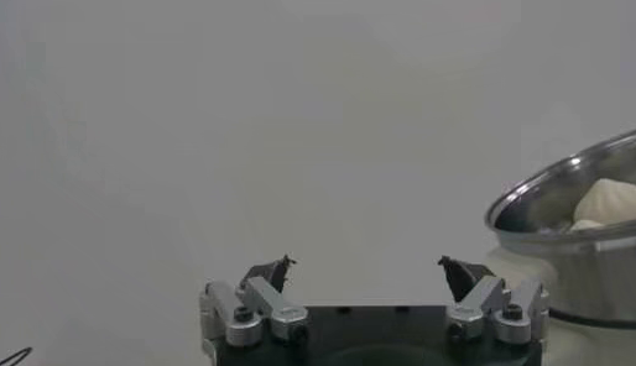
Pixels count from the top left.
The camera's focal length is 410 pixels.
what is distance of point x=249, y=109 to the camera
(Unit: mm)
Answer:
614
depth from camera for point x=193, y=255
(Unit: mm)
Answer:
647
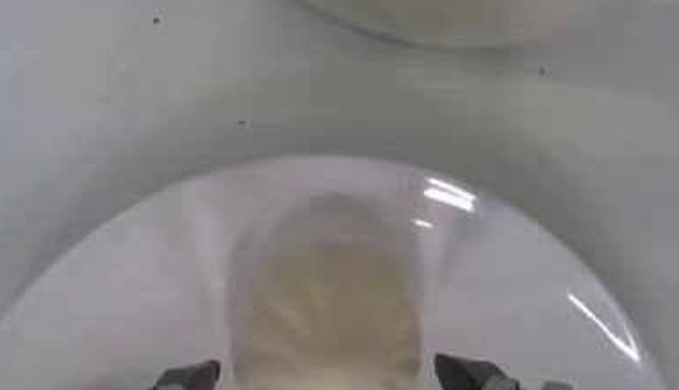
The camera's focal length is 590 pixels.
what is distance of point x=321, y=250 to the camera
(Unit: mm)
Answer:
248
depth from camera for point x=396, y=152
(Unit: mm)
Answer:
284
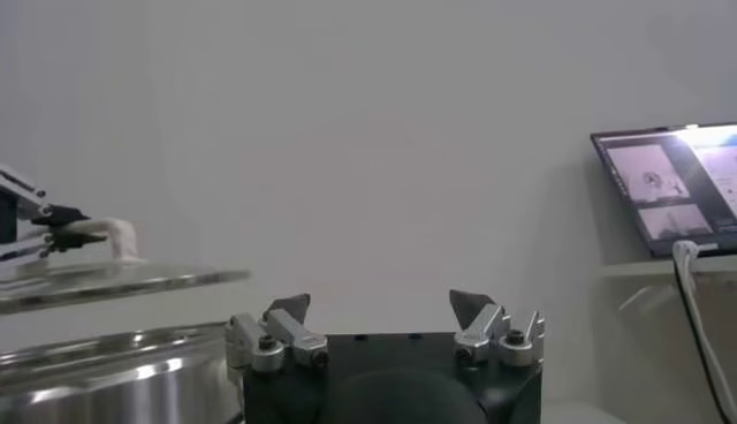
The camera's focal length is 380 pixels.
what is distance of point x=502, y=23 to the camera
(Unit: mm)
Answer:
760
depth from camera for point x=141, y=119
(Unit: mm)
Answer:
656
